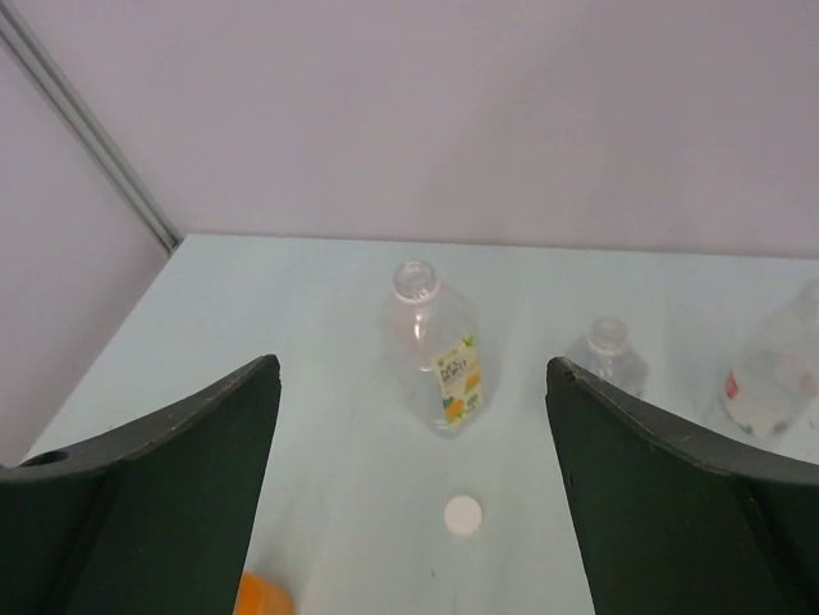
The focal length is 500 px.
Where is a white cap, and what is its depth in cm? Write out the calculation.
Location: (463, 515)
Opposite edges: (462, 495), (462, 536)
Size in the image = 536 - 495 = 41 px
True size ≈ 3.9 cm
Depth = focal length * true size / size in the image = 500 * 3.9 / 41 = 47.6 cm
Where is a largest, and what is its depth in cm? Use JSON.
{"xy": [435, 352], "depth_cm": 44.2}
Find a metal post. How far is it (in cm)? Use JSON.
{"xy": [90, 135], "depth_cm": 76.8}
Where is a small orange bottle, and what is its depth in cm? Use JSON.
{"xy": [260, 593], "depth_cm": 42.8}
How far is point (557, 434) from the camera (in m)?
0.14
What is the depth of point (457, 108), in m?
0.60
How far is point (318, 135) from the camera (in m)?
0.68
